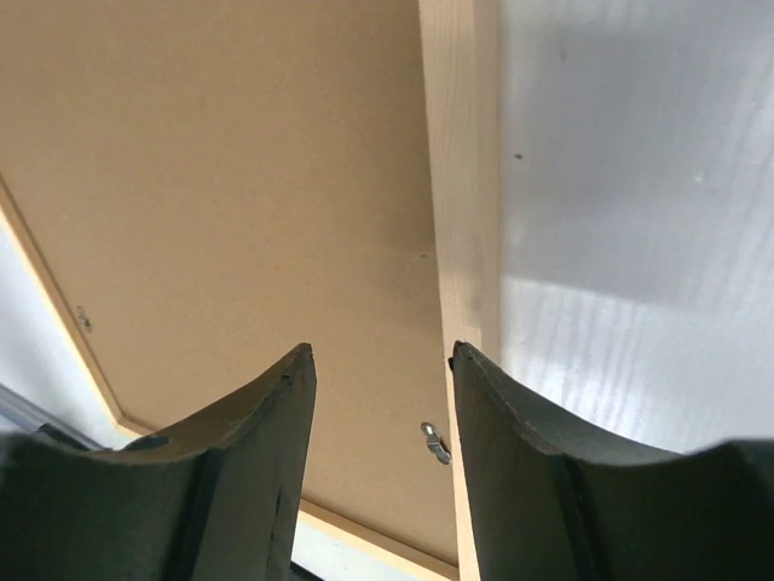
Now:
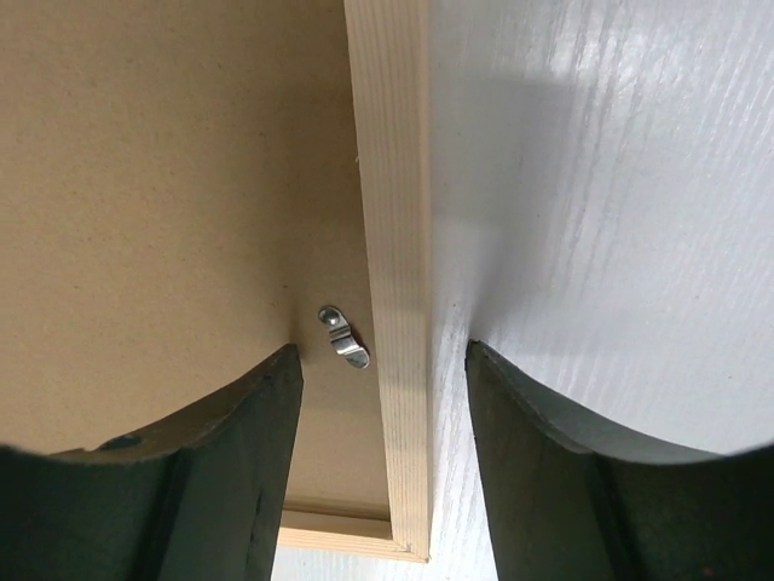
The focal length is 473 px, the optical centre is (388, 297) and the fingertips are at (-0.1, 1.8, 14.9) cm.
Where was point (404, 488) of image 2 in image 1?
[472, 550]
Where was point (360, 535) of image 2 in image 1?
[441, 575]
